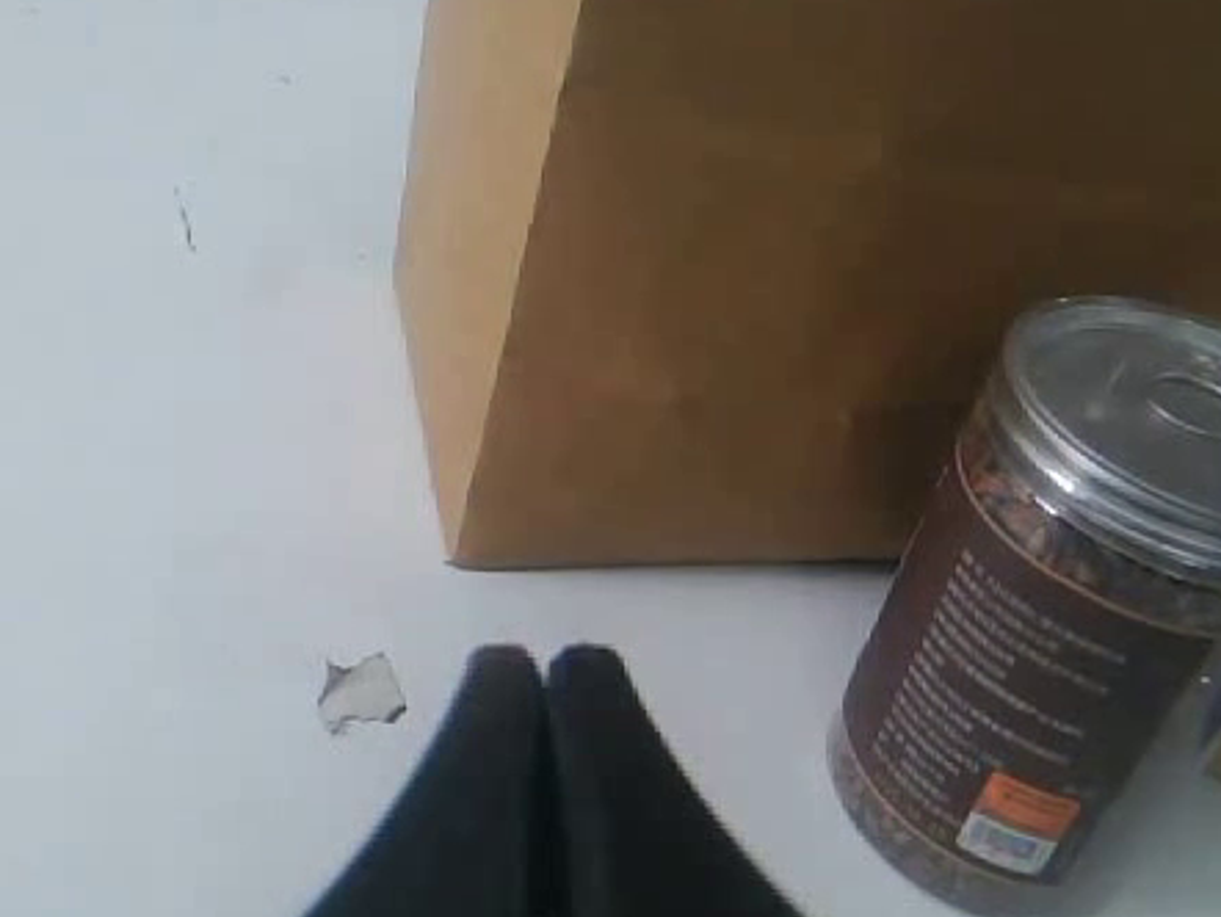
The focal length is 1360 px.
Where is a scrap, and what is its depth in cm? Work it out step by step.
Location: (360, 689)
Edge pixels: (319, 700), (397, 686)
Size in pixels = sqrt((397 - 319)^2 + (700 - 686)^2) = 79 px
True size ≈ 1.9 cm
Distance from the camera = focal length * true size / size in pixels = 1360 * 1.9 / 79 = 32.7 cm
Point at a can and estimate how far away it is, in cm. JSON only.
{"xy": [1098, 597], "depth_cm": 25.4}
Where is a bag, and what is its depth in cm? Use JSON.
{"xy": [888, 139], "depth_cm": 29.1}
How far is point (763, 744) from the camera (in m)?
0.336
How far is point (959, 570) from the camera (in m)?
0.276
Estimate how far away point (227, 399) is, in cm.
40.6
